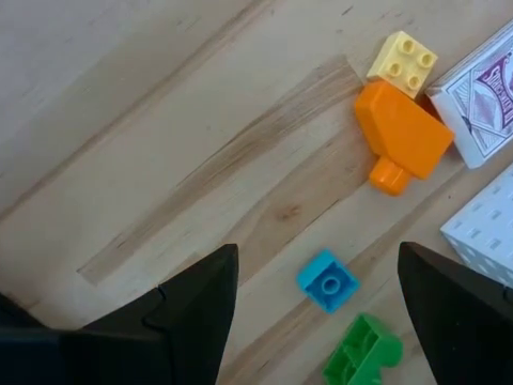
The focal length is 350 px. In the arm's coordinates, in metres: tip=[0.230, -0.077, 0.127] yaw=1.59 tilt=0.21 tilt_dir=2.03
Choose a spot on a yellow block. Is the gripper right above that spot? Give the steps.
Yellow block: pixel (405, 62)
Going straight down, the gripper lands at: (268, 172)
Gap right in the picture: about 0.088 m
Gap up in the picture: about 0.071 m
Picture right, in the arm's axes = (cos(yaw), sin(yaw)) = (cos(1.59), sin(1.59)) = (-0.019, 1.000)
Picture up, in the arm's axes = (-sin(yaw), cos(yaw)) = (-1.000, -0.019)
Move = gap right * picture right + gap up * picture up = 0.088 * (-0.019, 1.000) + 0.071 * (-1.000, -0.019) = (-0.073, 0.087) m
Target = tip + move = (0.230, -0.077) + (-0.073, 0.087) = (0.157, 0.010) m
Length of the move = sqrt((-0.073)^2 + 0.087^2) = 0.114 m
Lined up (within 0.02 m)? 0.114 >= 0.02, so no
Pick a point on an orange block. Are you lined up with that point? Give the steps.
Orange block: pixel (409, 139)
Going straight down, the gripper lands at: (268, 172)
Gap right in the picture: about 0.088 m
Gap up in the picture: about 0.023 m
Picture right, in the arm's axes = (cos(yaw), sin(yaw)) = (cos(1.59), sin(1.59)) = (-0.019, 1.000)
Picture up, in the arm's axes = (-sin(yaw), cos(yaw)) = (-1.000, -0.019)
Move = gap right * picture right + gap up * picture up = 0.088 * (-0.019, 1.000) + 0.023 * (-1.000, -0.019) = (-0.025, 0.088) m
Target = tip + move = (0.230, -0.077) + (-0.025, 0.088) = (0.205, 0.011) m
Length of the move = sqrt((-0.025)^2 + 0.088^2) = 0.091 m
Lined up (within 0.02 m)? 0.091 >= 0.02, so no
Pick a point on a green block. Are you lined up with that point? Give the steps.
Green block: pixel (369, 349)
Going straight down, the gripper lands at: (268, 172)
Gap right in the picture: about 0.070 m
Gap up in the picture: about -0.134 m
Picture right, in the arm's axes = (cos(yaw), sin(yaw)) = (cos(1.59), sin(1.59)) = (-0.019, 1.000)
Picture up, in the arm's axes = (-sin(yaw), cos(yaw)) = (-1.000, -0.019)
Move = gap right * picture right + gap up * picture up = 0.070 * (-0.019, 1.000) + (-0.134) * (-1.000, -0.019) = (0.133, 0.073) m
Target = tip + move = (0.230, -0.077) + (0.133, 0.073) = (0.363, -0.004) m
Length of the move = sqrt(0.133^2 + 0.073^2) = 0.152 m
Lined up (within 0.02 m)? 0.152 >= 0.02, so no
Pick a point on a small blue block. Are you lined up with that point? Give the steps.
Small blue block: pixel (326, 281)
Going straight down, the gripper lands at: (268, 172)
Gap right in the picture: about 0.037 m
Gap up in the picture: about -0.079 m
Picture right, in the arm's axes = (cos(yaw), sin(yaw)) = (cos(1.59), sin(1.59)) = (-0.019, 1.000)
Picture up, in the arm's axes = (-sin(yaw), cos(yaw)) = (-1.000, -0.019)
Move = gap right * picture right + gap up * picture up = 0.037 * (-0.019, 1.000) + (-0.079) * (-1.000, -0.019) = (0.078, 0.039) m
Target = tip + move = (0.230, -0.077) + (0.078, 0.039) = (0.308, -0.038) m
Length of the move = sqrt(0.078^2 + 0.039^2) = 0.087 m
Lined up (within 0.02 m)? 0.087 >= 0.02, so no
